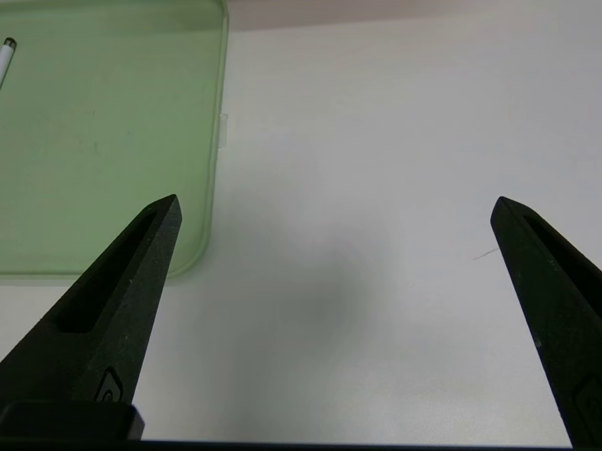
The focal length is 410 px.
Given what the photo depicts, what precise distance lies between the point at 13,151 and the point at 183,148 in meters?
0.15

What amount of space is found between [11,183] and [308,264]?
0.26m

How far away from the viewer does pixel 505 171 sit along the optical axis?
299 mm

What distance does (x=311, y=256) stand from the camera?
11.60 inches

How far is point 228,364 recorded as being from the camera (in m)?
0.28

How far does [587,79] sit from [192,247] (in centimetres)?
33.0

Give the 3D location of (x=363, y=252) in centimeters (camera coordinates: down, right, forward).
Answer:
(2.0, 4.5, 29.2)

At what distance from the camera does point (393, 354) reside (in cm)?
26.9

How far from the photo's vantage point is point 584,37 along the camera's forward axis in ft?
1.07

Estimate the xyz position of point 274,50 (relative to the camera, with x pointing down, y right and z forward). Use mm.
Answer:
(-152, -23, 353)

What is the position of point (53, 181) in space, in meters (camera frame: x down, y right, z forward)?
(-0.037, -0.205, 0.334)

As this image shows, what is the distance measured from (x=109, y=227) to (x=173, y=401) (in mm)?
141

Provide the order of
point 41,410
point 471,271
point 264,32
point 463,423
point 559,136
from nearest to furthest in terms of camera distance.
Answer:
1. point 41,410
2. point 463,423
3. point 471,271
4. point 559,136
5. point 264,32

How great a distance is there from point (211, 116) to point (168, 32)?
4.01 inches

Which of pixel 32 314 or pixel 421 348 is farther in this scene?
pixel 32 314

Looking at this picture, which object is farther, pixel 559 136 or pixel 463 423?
pixel 559 136

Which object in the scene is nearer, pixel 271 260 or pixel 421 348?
pixel 421 348

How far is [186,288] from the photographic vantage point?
0.30m

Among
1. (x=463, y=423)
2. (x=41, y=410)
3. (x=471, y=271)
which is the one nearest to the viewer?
(x=41, y=410)

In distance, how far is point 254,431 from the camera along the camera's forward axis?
0.26 m

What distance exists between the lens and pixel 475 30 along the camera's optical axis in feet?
1.11

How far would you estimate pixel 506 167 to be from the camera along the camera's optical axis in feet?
0.98

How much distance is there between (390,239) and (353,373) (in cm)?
9.6
